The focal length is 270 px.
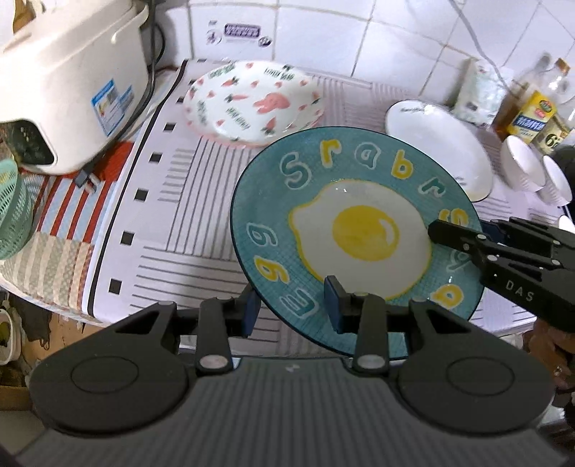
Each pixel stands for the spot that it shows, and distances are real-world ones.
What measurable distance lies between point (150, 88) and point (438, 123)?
1.599 feet

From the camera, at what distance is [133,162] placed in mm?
291

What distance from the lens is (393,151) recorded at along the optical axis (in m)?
0.211

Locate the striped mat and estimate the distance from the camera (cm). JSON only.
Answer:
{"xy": [187, 215], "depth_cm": 26.6}

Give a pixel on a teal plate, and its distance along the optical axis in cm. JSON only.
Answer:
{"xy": [359, 234], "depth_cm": 19.5}

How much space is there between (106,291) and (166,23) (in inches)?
16.87

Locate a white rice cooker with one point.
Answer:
(64, 89)

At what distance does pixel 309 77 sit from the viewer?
357 millimetres

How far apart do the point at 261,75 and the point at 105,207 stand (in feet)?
0.984

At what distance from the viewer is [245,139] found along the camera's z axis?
12.30 inches

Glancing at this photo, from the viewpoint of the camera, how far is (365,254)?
18.7 cm

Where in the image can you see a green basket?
(11, 212)

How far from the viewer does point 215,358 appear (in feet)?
0.206

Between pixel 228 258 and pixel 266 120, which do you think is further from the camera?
pixel 266 120

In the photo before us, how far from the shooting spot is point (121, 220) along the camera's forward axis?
10.27 inches

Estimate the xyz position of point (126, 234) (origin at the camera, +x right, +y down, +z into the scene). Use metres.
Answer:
(-0.178, 0.004, 0.256)

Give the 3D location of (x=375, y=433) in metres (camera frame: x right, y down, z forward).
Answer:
(0.018, 0.040, 0.039)

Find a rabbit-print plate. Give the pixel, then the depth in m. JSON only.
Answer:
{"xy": [251, 100], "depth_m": 0.349}

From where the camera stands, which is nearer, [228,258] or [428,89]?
[228,258]

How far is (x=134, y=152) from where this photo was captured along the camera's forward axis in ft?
0.974

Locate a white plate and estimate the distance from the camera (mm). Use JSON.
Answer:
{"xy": [438, 151], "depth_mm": 355}

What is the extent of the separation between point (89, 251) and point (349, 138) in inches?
11.79
